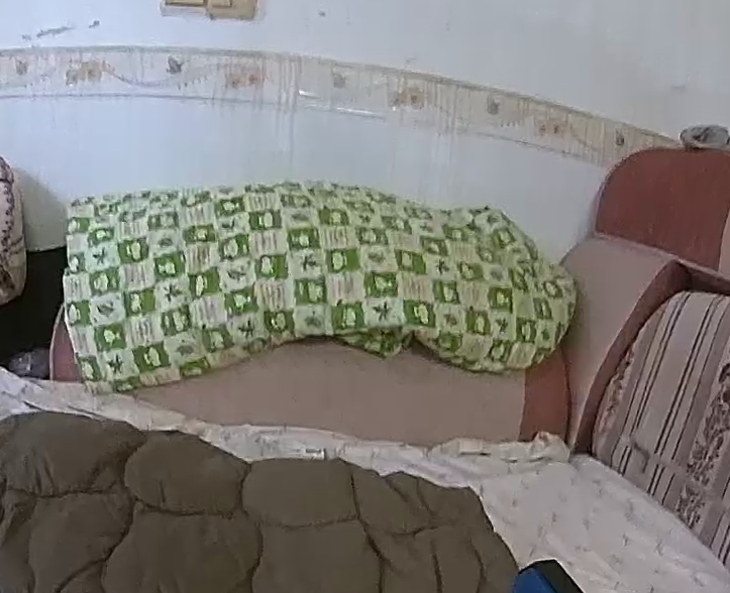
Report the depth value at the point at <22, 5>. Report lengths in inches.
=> 38.5 in
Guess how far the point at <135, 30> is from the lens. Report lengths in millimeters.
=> 1033 mm
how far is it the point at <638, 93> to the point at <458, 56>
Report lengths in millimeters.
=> 422 mm
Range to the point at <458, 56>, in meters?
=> 1.146 m
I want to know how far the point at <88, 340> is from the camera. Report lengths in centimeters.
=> 78.3 cm
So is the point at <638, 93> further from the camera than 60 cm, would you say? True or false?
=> true
